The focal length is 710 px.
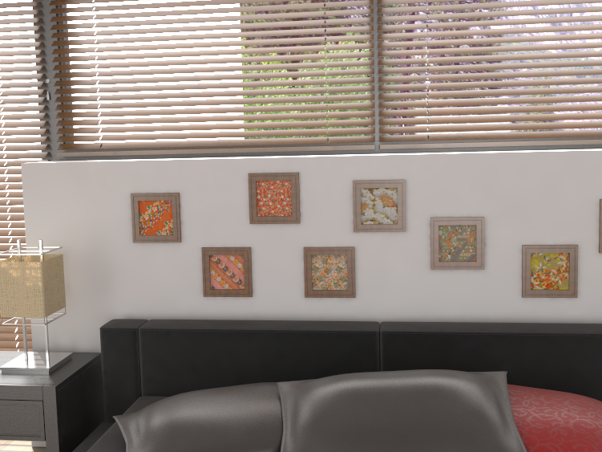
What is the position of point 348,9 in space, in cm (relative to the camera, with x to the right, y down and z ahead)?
(20, -92, 299)

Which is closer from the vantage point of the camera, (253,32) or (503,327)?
(503,327)

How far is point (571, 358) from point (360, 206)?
3.04 ft

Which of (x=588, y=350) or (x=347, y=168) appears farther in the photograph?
(x=347, y=168)

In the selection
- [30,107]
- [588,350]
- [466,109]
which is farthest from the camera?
[30,107]

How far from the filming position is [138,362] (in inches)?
108

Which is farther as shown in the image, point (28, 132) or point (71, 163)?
point (28, 132)

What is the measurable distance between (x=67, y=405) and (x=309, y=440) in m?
1.04

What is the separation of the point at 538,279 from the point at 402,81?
0.96m

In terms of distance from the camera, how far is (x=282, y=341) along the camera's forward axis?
2.66 meters

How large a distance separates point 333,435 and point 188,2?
193 centimetres

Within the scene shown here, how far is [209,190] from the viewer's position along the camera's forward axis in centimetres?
282

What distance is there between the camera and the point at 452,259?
2.73m

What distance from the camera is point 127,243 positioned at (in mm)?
2890

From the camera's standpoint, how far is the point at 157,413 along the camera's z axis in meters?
2.22

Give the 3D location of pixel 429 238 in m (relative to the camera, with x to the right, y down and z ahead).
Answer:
(0.49, 0.05, 2.73)

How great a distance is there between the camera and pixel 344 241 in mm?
2771

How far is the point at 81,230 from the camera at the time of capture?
291 centimetres

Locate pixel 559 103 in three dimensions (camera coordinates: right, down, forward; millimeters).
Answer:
(1064, -503, 2926)

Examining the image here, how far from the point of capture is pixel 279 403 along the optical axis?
7.44ft

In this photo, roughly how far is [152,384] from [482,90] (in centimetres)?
177

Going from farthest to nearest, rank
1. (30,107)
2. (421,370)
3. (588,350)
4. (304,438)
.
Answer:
(30,107) > (588,350) > (421,370) > (304,438)

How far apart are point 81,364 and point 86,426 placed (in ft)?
0.79
